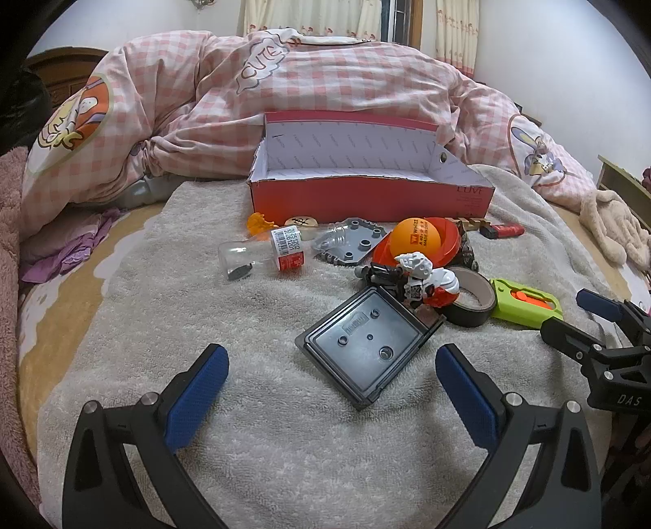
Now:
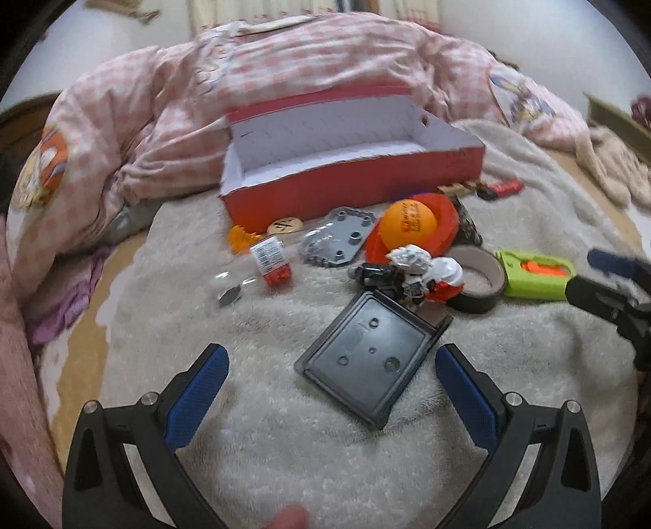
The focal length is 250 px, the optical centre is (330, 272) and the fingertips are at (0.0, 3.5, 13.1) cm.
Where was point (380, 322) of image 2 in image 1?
[380, 314]
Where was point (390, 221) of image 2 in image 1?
[400, 233]
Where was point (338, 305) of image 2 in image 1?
[342, 298]
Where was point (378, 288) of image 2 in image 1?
[382, 286]
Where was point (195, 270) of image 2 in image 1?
[209, 245]
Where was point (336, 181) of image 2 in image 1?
[355, 193]
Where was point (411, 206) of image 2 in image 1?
[421, 223]
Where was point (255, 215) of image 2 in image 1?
[275, 207]
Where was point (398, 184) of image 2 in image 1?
[409, 207]
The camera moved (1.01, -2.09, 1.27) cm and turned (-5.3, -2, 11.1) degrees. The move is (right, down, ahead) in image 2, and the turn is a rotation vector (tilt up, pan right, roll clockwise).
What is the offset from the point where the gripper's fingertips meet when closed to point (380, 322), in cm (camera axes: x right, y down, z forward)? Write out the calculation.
Match in image 1: (380, 314)
Lens distortion: small
Corrected for the turn = (380, 314) rotated by (5.3, 2, -11.1) degrees = (394, 280)
Disparity in y = 280 - 322 = -42 px
Pixels from centre = 280 - 272 = 8 px
Depth = (focal length · move down - pixels from centre · move ahead) / disparity = (250 · (-2.09) - 8 · 1.27) / (-42) = (-522.5 - 10.16) / (-42) = -532.66 / (-42) = 12.7 cm
Right of the camera = (x - centre x) · depth / focal length = (380 - 330) · 12.7 / 250 = 2.5 cm
Down from the camera = (y - centre y) · depth / focal length = (322 - 272) · 12.7 / 250 = 2.5 cm
From the fingertips = (right, down, depth) - fingertips = (2.5, 2.5, 12.7) - (0.0, 3.5, 13.1) = (2.5, -1.0, -0.4) cm
Would closing now pinch that exact spot? maybe
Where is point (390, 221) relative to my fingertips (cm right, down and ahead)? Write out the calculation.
Match in image 1: (400, 233)
Lens distortion: small
Corrected for the turn = (400, 233) rotated by (5.3, 2, -11.1) degrees = (400, 194)
Disparity in y = 194 - 221 = -27 px
Pixels from centre = 194 - 272 = -78 px
Depth = (focal length · move down - pixels from centre · move ahead) / disparity = (250 · (-2.09) - (-78) · 1.27) / (-27) = (-522.5 - (-99.06)) / (-27) = -423.44 / (-27) = 15.7 cm
Right of the camera ≈ 3.9 cm
Down from the camera ≈ -3.3 cm
From the fingertips = (right, down, depth) - fingertips = (3.9, -3.3, 15.7) - (0.0, 3.5, 13.1) = (3.9, -6.8, 2.6) cm
Would closing now pinch that exact spot? no
